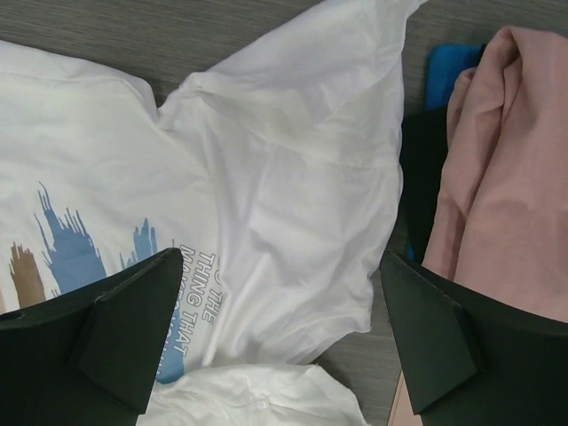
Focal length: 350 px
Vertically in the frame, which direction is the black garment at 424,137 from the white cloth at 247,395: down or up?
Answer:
Up.
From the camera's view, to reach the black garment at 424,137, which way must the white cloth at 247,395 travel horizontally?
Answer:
Right.
